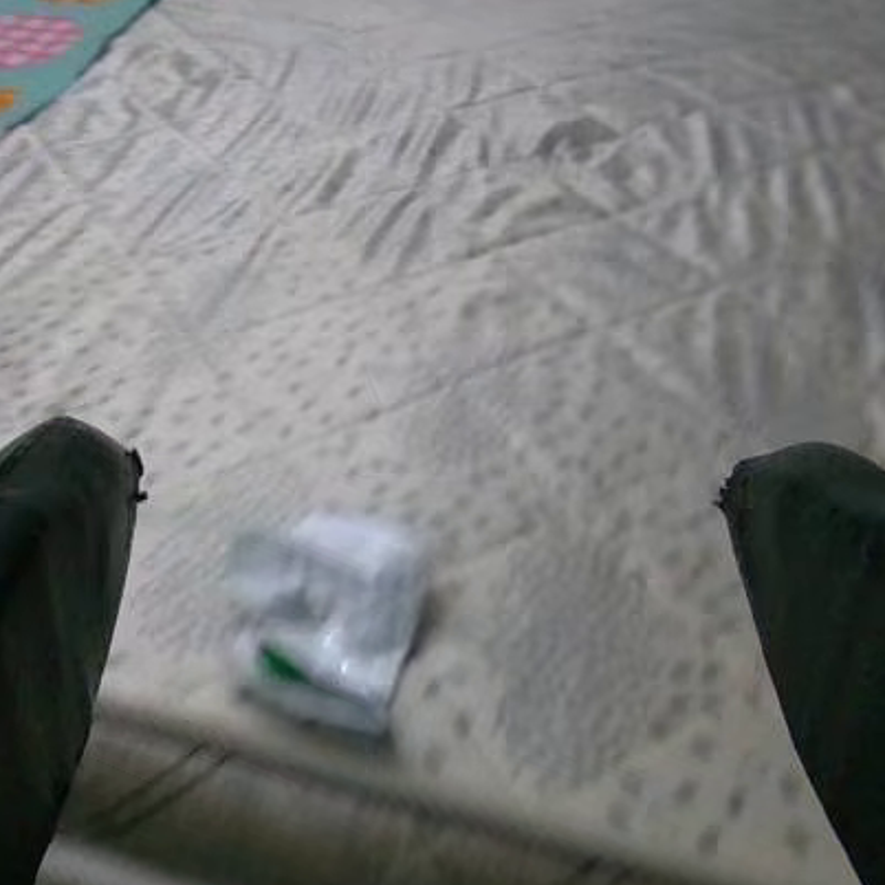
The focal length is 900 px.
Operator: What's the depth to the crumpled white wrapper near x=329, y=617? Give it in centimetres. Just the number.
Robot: 32.0
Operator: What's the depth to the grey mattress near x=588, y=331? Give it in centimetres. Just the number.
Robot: 48.1
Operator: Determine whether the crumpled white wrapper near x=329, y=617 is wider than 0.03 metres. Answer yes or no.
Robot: Yes
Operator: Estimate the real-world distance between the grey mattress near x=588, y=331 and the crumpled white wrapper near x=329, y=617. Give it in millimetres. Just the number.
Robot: 242
